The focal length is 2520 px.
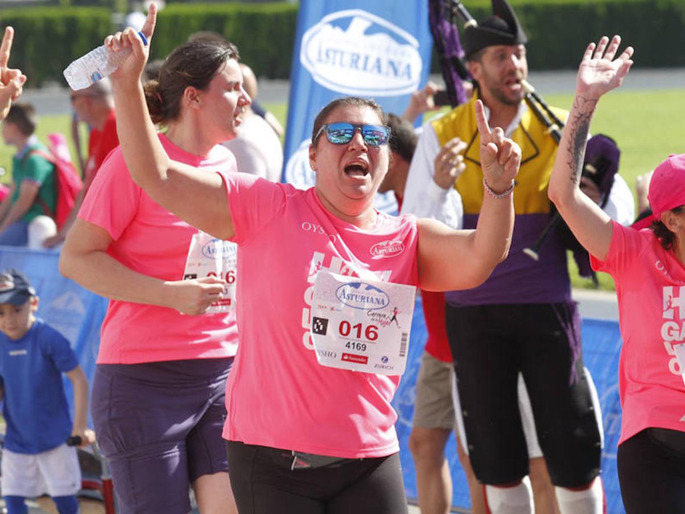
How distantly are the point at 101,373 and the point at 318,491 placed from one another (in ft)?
6.32

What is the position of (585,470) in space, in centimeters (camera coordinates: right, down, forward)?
(101, 88, 1044)

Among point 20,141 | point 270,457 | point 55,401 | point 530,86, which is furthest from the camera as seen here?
point 20,141

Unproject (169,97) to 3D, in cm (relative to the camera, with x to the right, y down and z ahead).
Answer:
(-63, -58, 911)

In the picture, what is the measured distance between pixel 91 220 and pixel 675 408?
2.10 meters

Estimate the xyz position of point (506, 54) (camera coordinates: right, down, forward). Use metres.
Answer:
(0.71, -0.88, 10.93)

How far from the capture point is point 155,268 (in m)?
8.82

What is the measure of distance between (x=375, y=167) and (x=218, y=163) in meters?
1.79

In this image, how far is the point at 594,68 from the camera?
838cm

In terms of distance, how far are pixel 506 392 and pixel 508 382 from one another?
5cm

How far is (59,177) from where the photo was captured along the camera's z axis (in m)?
20.8

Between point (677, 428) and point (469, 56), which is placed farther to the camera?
point (469, 56)

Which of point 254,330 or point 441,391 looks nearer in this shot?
point 254,330

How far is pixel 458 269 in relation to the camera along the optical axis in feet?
24.5

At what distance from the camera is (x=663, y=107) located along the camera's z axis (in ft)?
195

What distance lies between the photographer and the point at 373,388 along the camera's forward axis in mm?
7325

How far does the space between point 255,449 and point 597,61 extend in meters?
2.02

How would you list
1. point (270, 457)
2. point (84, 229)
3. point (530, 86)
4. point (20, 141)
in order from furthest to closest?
1. point (20, 141)
2. point (530, 86)
3. point (84, 229)
4. point (270, 457)

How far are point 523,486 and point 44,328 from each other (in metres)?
3.55

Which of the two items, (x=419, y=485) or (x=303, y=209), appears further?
(x=419, y=485)

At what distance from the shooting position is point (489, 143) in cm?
700

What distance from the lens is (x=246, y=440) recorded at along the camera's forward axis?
285 inches

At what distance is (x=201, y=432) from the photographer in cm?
886
